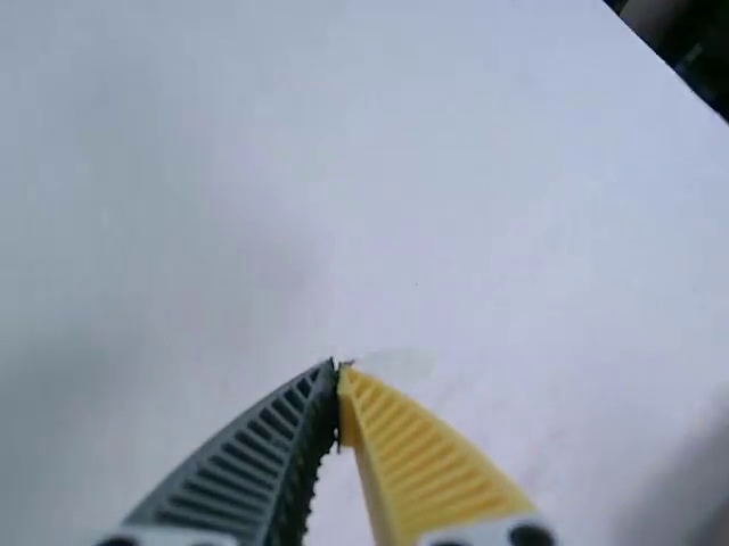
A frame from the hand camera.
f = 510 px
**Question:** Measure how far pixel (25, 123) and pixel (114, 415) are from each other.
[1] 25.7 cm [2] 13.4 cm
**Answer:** [2] 13.4 cm

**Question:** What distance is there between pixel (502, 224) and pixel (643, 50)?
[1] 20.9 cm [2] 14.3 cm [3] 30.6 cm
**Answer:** [1] 20.9 cm

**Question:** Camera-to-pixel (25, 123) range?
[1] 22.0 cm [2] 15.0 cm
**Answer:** [1] 22.0 cm

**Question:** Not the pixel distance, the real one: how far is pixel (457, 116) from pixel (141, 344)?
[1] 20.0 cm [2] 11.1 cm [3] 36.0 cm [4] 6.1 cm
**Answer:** [1] 20.0 cm

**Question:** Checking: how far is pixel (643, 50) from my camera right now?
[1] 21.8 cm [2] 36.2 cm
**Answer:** [2] 36.2 cm

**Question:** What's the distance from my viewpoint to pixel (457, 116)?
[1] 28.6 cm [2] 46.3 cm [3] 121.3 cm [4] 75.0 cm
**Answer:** [1] 28.6 cm

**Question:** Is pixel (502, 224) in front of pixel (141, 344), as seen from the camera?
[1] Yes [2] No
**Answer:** [2] No

